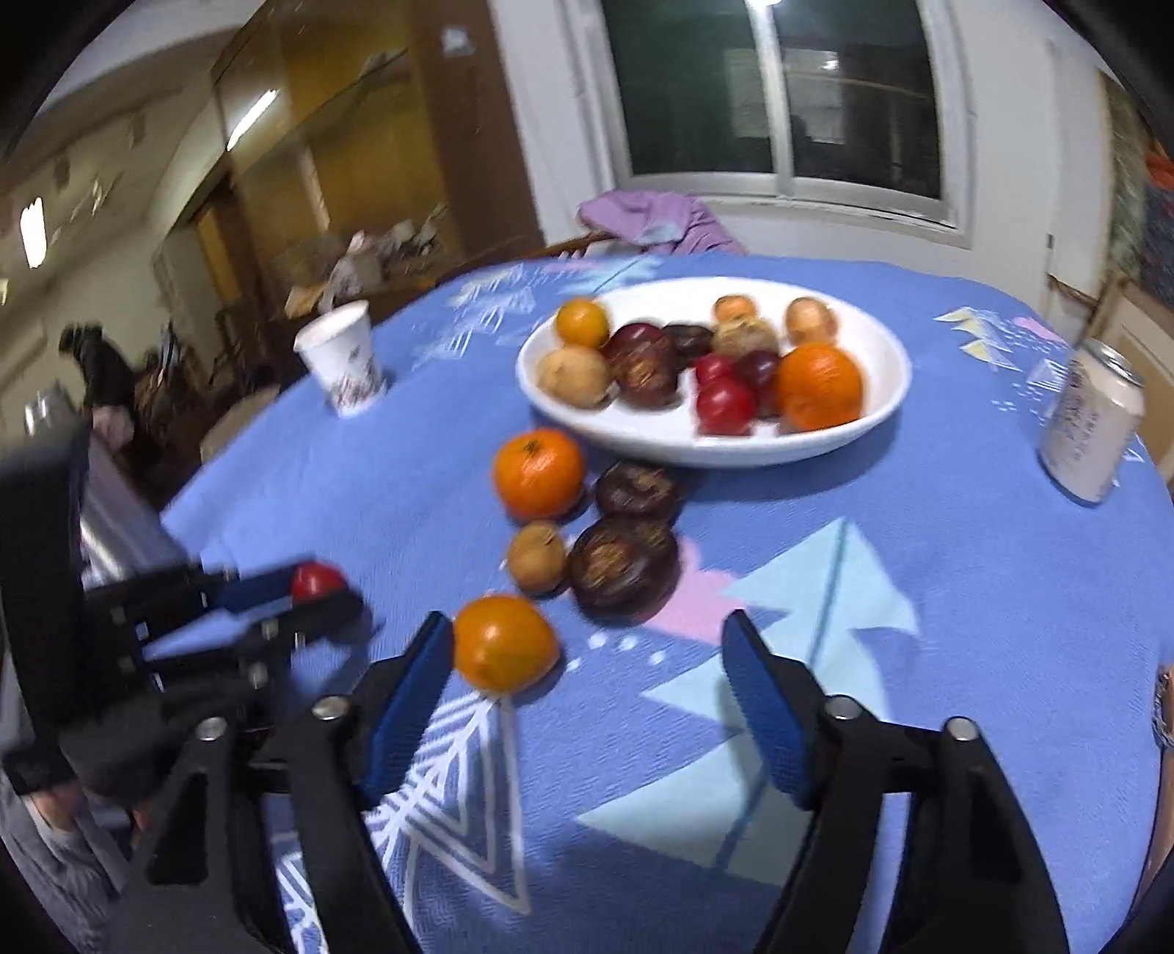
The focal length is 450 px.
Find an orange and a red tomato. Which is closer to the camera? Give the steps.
Orange: at (507, 647), depth ≈ 14.3 cm
Red tomato: at (727, 405), depth ≈ 21.4 cm
Comparison: 14.3 < 21.4
Closer: orange
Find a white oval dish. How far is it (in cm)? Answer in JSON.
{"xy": [894, 369], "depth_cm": 22.2}
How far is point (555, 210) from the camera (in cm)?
129.2
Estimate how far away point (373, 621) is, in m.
0.194
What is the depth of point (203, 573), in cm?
14.9
